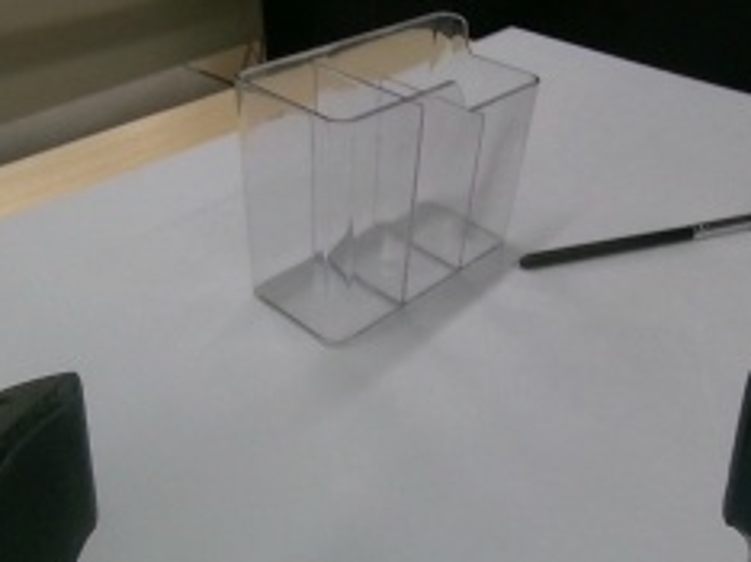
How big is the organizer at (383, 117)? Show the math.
Real size ≈ 13.0 cm
Edges: (247, 219), (524, 137)
Size in pixels = √((524 − 247)² + (219 − 137)²) = 289 px
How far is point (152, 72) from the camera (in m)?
1.577
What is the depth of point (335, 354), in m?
0.294
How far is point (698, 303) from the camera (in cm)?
32.6
